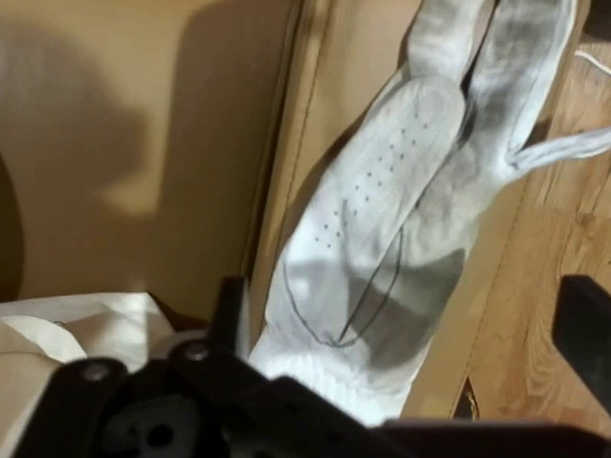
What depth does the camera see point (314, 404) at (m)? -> about 0.092 m
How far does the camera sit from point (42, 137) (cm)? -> about 45.1 cm
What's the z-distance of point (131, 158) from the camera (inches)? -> about 18.3 in
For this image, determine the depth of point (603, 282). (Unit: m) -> about 0.916 m
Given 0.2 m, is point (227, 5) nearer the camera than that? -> no
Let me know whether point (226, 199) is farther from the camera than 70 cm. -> no
